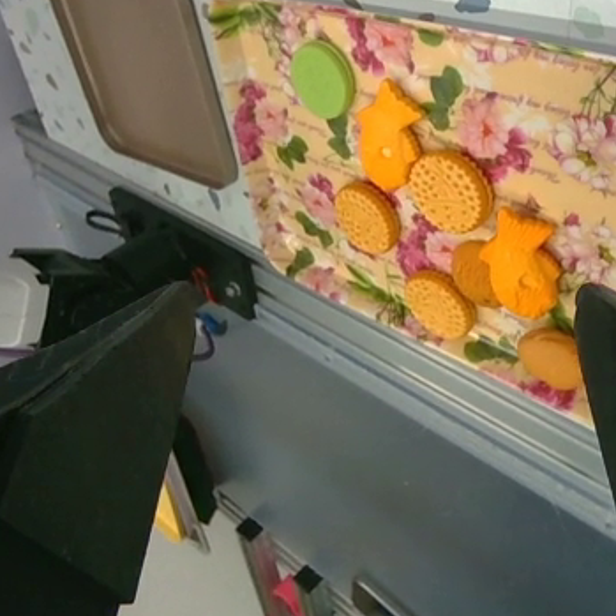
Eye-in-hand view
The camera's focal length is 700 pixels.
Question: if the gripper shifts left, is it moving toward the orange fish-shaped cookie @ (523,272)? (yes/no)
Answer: No

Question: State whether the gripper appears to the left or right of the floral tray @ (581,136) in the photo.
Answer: Left

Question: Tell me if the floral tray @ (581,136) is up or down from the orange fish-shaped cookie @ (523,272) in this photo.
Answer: Up

